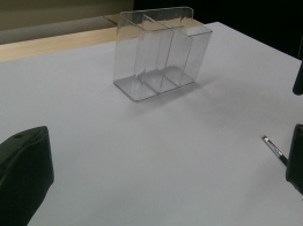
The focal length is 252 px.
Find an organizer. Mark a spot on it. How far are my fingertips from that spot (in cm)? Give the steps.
Where the fingertips would meet: pixel (166, 135), depth ≈ 11.4 cm
Organizer: pixel (160, 52), depth ≈ 30.7 cm
Forward = object depth − fingertip depth = 30.7 − 11.4 = 19.3 cm
Right of the fingertips ≈ 0.9 cm
Down from the fingertips ≈ -8.9 cm
Straight-line distance = √(forward² + right² + down²) = √(19.3² + 0.9² + (-8.9)²) = 21.3 cm
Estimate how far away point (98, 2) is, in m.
1.611
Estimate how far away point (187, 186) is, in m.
0.248
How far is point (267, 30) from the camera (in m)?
0.866
